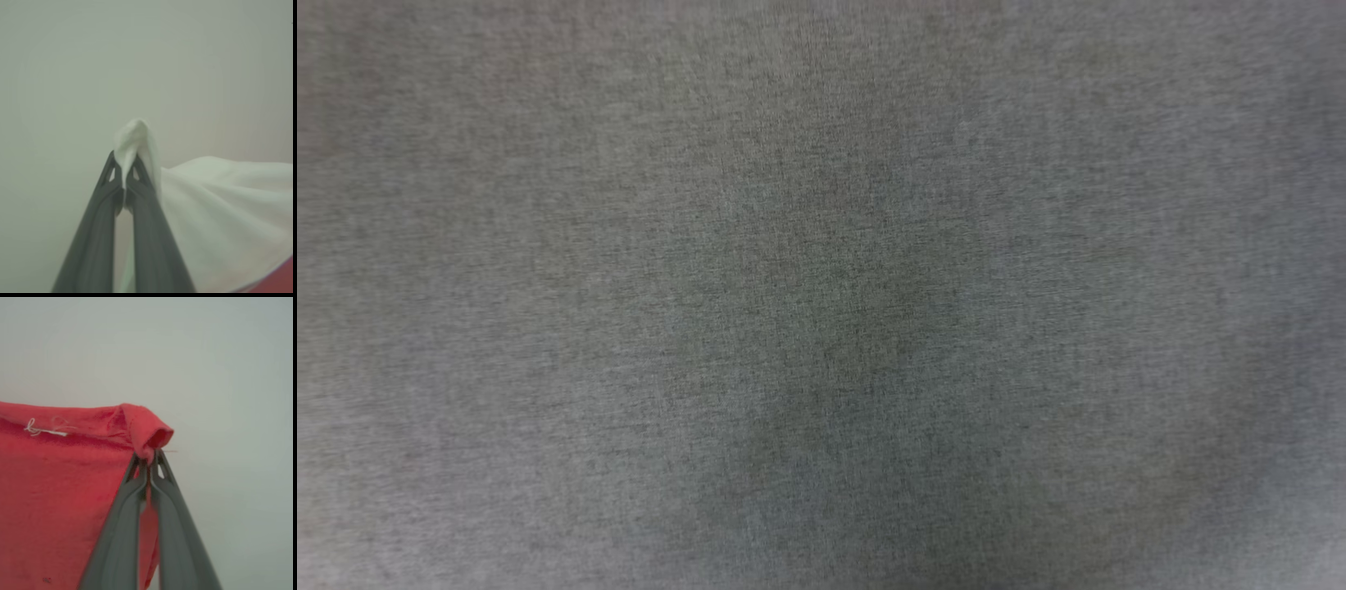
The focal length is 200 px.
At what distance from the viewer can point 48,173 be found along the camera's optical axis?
0.733 ft

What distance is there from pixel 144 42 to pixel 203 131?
0.397 feet

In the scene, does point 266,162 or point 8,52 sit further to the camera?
point 266,162

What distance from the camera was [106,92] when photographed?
0.220 m

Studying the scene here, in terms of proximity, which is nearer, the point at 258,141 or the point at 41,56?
the point at 41,56

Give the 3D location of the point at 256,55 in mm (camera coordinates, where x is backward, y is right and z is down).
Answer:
(-234, 128, -106)

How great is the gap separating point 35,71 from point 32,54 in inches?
0.80

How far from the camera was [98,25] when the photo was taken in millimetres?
217

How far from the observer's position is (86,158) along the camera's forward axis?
0.225 meters

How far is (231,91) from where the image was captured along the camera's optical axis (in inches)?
9.17

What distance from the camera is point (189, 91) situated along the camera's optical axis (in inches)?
9.01

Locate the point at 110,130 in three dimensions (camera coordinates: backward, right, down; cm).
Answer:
(-22.4, -4.1, -1.8)

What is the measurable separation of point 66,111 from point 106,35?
3.83 inches

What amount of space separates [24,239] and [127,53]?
9.94 inches

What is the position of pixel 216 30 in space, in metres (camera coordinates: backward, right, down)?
(-0.229, 0.080, -0.134)

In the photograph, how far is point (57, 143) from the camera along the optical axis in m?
0.220

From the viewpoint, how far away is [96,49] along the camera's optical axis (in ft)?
0.712

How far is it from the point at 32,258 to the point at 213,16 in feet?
1.192

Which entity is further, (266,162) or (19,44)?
(266,162)

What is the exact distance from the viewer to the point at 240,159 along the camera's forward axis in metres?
0.242

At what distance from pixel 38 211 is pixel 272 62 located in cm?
32.7
